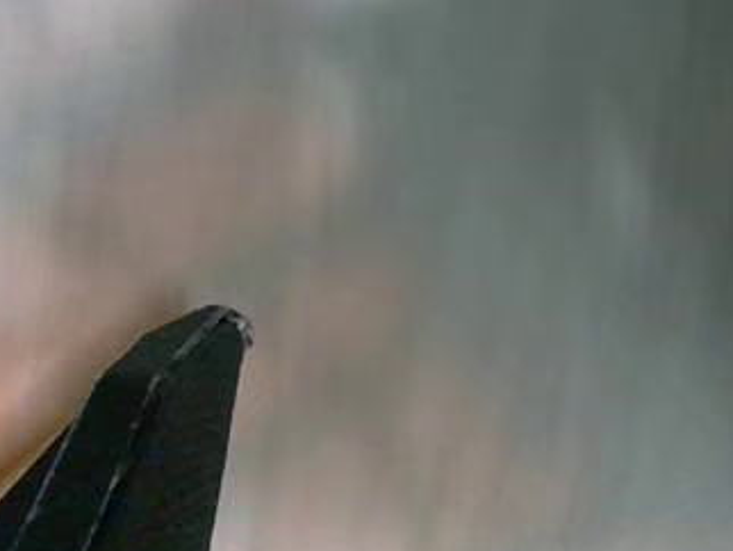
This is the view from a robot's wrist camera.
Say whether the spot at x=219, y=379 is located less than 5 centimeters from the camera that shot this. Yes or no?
no
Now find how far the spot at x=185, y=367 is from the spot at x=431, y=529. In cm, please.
roughly 44.8 centimeters
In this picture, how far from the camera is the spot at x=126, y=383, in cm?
8.9 centimeters, roughly.
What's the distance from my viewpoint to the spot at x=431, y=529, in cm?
Approximately 51.8 centimeters.
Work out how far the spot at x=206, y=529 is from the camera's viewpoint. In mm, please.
It's about 99 millimeters away.
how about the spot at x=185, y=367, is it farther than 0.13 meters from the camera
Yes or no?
no
